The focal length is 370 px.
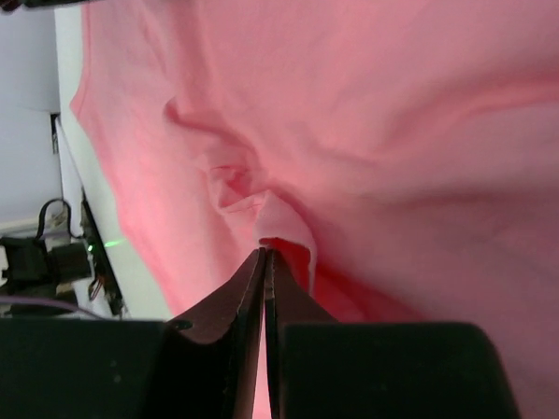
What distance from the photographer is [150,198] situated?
1.065ft

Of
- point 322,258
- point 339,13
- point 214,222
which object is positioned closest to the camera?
point 339,13

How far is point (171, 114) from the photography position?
23.8cm

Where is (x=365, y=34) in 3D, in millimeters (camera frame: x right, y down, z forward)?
(27, -55, 115)

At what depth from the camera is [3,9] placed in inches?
6.85

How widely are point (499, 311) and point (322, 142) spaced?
8.2 cm

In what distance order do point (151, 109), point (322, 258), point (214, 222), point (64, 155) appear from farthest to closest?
point (64, 155) > point (151, 109) > point (214, 222) > point (322, 258)

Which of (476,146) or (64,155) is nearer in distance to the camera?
(476,146)

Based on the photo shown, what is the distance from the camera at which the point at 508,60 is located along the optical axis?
85 mm

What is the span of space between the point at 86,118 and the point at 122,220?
0.146 metres

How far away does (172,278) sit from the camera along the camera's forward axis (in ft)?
1.052

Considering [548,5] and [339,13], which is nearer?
[548,5]

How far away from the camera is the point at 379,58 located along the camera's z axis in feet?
0.366

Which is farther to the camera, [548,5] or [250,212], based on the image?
[250,212]

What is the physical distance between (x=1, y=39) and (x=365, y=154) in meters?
0.708

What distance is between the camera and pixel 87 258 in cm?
56.8

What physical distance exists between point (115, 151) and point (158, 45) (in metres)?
0.175

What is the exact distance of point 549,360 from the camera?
93 mm

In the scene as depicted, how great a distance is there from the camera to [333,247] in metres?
0.145

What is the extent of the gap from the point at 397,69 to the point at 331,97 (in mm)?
30

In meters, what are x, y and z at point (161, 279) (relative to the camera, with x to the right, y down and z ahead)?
(-0.112, 0.067, 0.347)

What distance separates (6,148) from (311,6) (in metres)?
0.803

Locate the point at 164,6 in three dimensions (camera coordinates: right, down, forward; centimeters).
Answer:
(-7.3, -13.0, 23.5)
